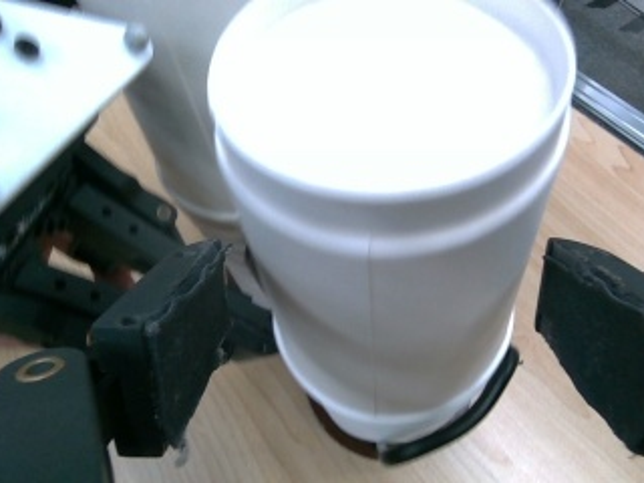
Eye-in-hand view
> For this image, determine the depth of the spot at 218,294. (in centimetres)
8.8 centimetres
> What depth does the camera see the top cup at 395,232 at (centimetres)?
7.7 centimetres
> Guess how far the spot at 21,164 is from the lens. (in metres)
0.087 metres
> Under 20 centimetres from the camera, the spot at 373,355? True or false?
true
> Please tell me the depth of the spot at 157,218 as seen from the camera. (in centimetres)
17.0 centimetres
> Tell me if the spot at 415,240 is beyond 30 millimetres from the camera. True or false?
true
